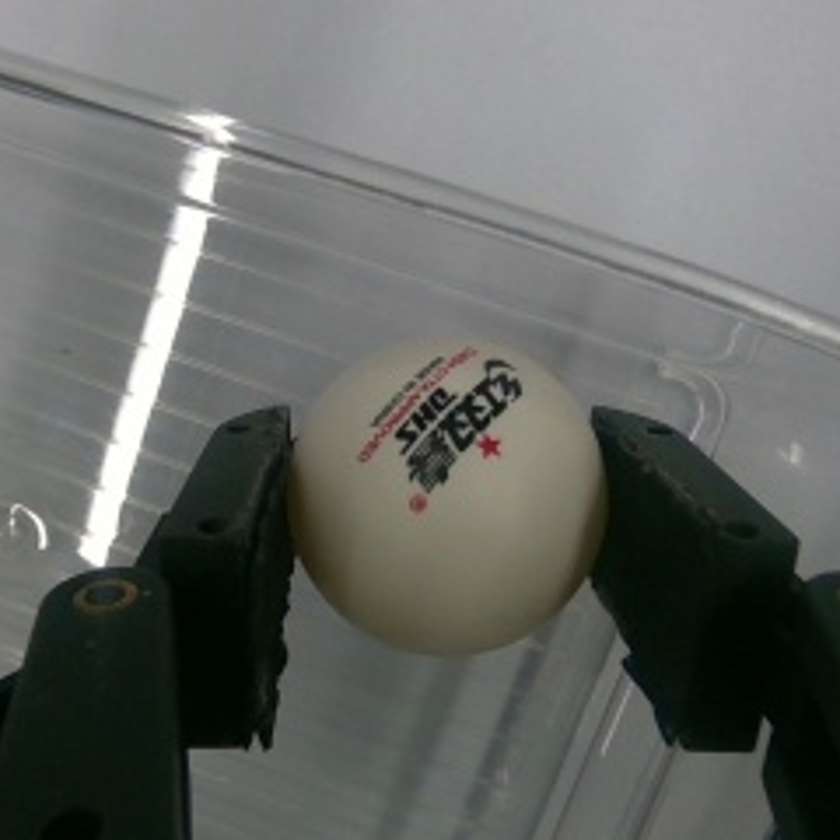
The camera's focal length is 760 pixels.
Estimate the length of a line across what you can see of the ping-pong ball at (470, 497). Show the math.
True size ≈ 3.3 cm
Opposite edges: (292, 497), (603, 497)
Apparent size = 603 - 292 = 311 px
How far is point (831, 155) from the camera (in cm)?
13.7
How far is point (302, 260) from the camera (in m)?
0.150
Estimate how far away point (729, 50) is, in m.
0.136
